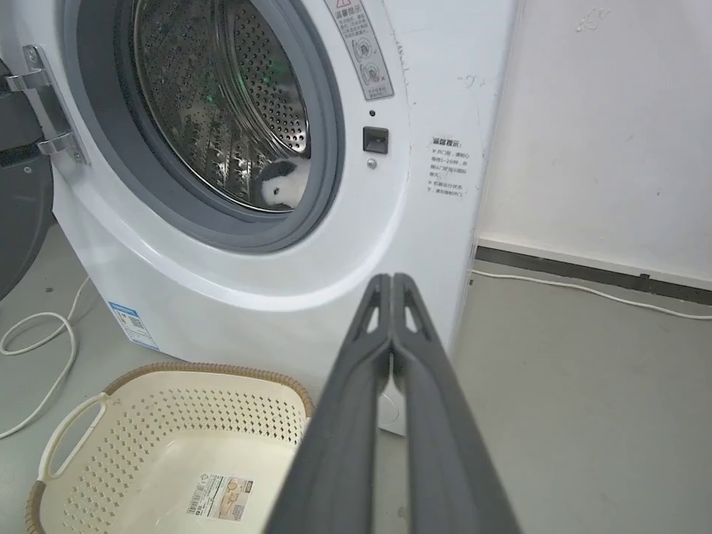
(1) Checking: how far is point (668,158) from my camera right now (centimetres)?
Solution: 64.6
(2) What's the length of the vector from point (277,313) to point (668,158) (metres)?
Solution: 0.776
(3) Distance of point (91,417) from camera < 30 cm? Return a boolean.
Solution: false
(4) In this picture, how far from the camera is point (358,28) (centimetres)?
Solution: 27.0
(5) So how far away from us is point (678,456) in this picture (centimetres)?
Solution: 53.0
